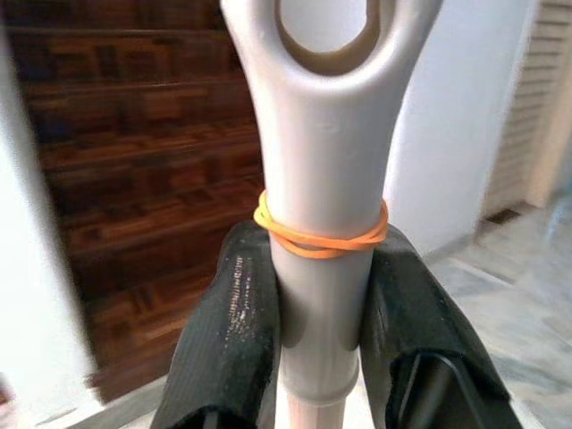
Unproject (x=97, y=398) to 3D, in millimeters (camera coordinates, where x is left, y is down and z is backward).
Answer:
(430, 419, -816)

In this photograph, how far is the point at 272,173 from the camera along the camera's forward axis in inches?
2.44

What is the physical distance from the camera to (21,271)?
64.3 centimetres

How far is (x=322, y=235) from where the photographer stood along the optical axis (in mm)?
62

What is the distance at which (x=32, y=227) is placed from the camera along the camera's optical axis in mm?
624

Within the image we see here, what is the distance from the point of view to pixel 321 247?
6.3cm

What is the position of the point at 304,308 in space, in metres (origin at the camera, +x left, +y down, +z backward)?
(-0.003, 0.019, -0.072)

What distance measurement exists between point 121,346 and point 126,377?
72mm

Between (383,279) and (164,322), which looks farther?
(164,322)

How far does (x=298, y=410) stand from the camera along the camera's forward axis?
3.97 inches

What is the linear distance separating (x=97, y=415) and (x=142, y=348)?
0.549 feet

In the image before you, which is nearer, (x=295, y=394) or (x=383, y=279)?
(x=383, y=279)

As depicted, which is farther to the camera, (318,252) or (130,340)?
(130,340)

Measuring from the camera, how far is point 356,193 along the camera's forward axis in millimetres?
60

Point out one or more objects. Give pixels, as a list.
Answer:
- orange rubber band (321,239)

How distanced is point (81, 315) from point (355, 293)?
3.028 ft

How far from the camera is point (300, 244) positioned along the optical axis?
0.064 metres
